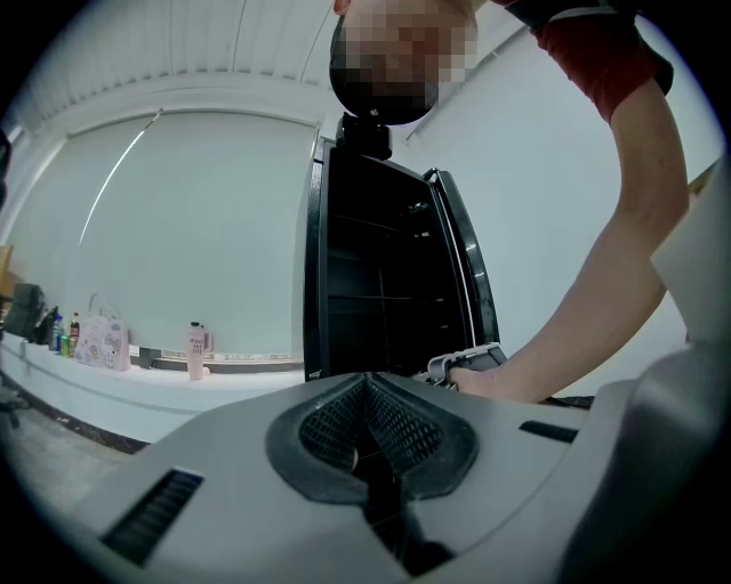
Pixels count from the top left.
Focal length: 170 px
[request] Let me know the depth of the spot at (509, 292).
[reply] approx. 37.1 inches
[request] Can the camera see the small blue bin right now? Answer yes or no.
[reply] no
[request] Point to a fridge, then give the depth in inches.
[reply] (377, 285), 26.6 inches
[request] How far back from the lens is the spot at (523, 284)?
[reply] approx. 34.0 inches
